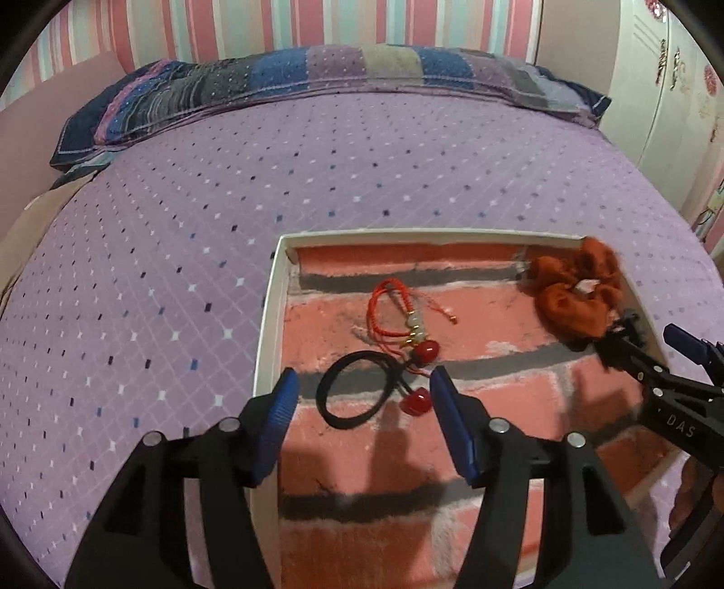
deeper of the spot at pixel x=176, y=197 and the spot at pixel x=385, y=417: The spot at pixel x=176, y=197
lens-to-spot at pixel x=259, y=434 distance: 0.067 m
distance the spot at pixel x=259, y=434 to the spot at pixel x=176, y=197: 0.395 m
